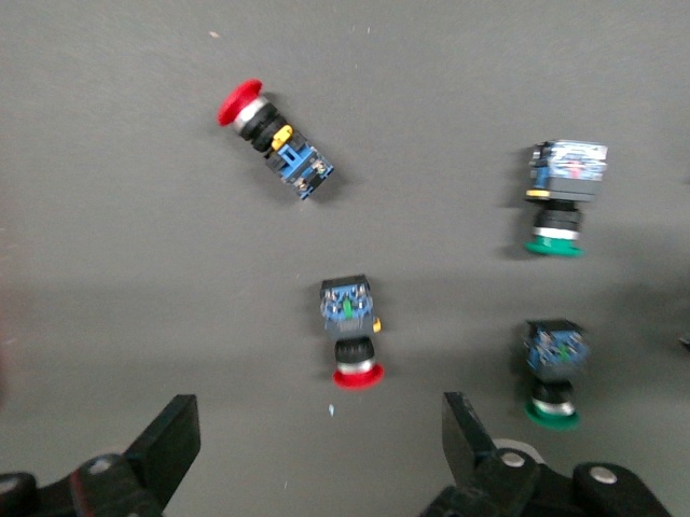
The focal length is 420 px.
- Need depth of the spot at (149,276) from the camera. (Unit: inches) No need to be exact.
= 12
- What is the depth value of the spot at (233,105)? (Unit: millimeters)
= 257
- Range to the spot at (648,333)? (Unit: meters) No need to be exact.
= 0.34
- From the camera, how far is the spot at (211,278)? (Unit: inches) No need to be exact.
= 12
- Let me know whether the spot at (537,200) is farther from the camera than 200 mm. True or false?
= True.
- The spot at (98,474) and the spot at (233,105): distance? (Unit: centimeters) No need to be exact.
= 22
